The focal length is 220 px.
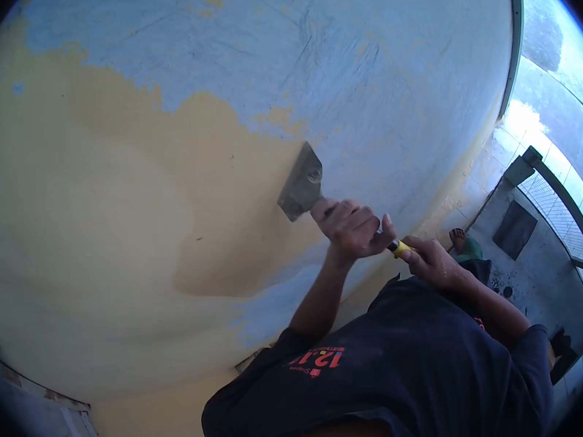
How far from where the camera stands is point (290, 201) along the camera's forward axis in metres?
0.309

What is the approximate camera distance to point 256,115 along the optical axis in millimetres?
201

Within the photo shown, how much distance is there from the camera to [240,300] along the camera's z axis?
569 mm

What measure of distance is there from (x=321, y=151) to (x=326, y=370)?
0.927 ft

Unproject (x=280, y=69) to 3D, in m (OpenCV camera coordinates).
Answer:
(-0.010, -0.138, 0.175)

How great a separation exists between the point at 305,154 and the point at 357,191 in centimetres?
20.6

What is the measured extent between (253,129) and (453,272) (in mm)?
361

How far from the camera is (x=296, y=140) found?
0.254m

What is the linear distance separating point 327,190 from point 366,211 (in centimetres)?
11.0

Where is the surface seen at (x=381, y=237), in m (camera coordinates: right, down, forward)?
(0.119, 0.026, 0.281)

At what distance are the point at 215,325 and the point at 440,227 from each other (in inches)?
77.19

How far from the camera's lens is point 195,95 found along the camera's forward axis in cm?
15.0

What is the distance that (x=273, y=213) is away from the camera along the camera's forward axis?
1.090 ft

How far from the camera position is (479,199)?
1.471 metres

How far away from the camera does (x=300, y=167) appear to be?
282mm

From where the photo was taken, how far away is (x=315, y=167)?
277mm

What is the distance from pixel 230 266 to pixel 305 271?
0.961ft

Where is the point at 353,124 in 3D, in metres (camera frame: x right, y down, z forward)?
(0.088, -0.132, 0.288)
